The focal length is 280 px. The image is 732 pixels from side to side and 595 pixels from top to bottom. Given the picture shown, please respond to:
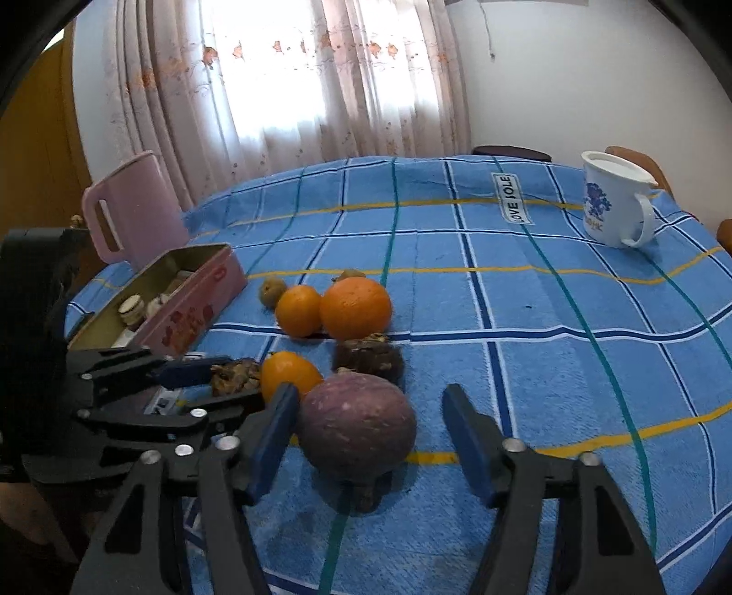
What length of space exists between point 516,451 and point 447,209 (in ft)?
1.030

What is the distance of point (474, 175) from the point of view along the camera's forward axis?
0.322 meters

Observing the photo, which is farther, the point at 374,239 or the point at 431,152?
the point at 431,152

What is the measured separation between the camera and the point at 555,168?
29.7 cm

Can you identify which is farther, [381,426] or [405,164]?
[405,164]

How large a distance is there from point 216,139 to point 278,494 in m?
1.215

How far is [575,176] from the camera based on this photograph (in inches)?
11.23

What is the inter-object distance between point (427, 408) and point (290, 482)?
79 millimetres

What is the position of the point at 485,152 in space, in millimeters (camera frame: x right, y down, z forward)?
(789, -1107, 1558)

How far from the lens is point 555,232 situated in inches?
10.29

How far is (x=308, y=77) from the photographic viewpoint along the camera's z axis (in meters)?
0.971

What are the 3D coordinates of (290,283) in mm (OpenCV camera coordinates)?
(-72, -29, 251)

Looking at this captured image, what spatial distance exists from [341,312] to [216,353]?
11.2cm

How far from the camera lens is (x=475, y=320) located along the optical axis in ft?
0.581

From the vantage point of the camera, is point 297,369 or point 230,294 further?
point 230,294

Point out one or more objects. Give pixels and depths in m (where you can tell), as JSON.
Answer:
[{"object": "purple round fruit", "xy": [357, 428], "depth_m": 0.093}, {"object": "pink jug", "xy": [133, 206]}, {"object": "white mug", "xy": [613, 202]}]

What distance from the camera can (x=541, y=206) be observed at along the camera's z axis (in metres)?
0.296

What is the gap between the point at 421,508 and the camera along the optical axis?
98mm
